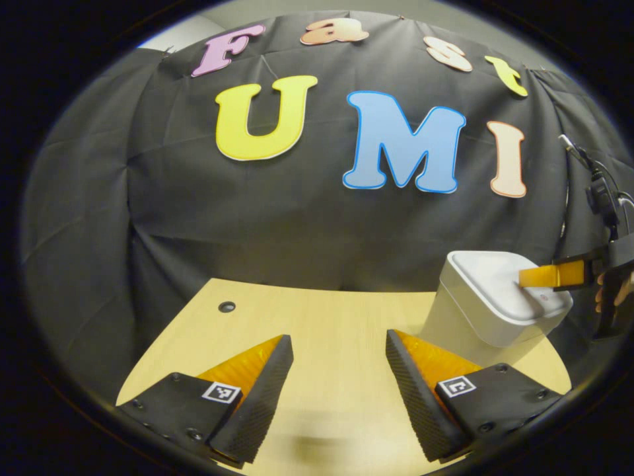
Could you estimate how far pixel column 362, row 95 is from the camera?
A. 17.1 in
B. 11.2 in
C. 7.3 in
A
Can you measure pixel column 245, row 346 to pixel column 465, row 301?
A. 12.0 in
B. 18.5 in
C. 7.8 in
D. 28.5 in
B
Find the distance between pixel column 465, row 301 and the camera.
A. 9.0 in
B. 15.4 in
A
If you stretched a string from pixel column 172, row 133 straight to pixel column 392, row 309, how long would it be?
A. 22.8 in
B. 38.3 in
B
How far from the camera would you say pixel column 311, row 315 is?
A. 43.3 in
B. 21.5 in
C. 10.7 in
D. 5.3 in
B
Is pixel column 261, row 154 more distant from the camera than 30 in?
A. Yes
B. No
B
